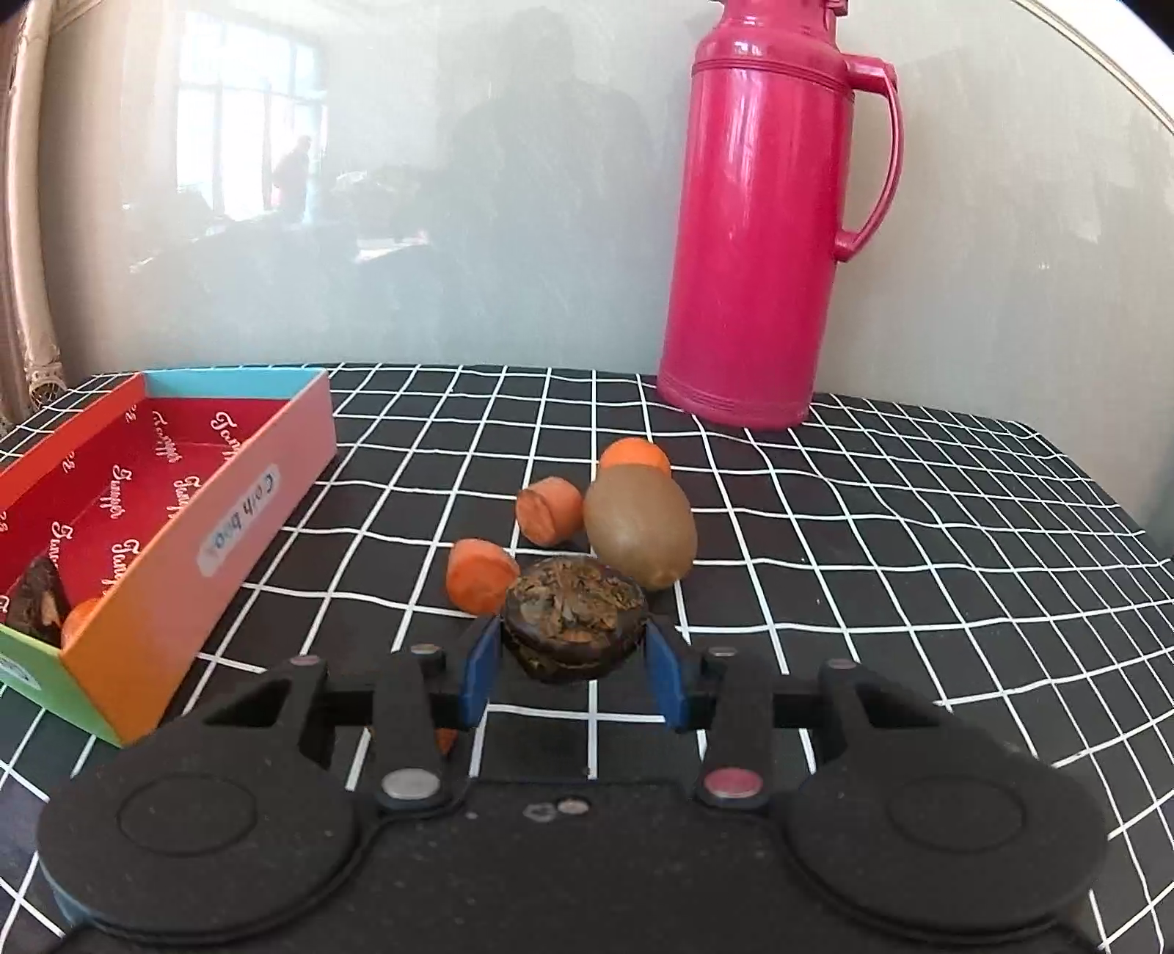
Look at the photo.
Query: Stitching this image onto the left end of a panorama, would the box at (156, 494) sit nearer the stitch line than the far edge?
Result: no
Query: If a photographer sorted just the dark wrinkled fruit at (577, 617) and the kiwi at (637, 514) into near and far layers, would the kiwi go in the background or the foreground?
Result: the background
